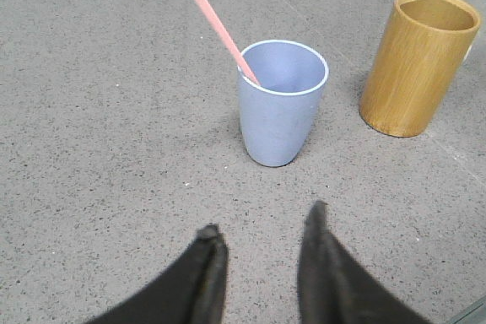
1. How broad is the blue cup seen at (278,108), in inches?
2.7
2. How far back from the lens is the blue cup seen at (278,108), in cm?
34.2
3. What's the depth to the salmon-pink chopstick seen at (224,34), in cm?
29.7
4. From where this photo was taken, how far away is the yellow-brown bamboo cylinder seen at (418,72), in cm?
39.9
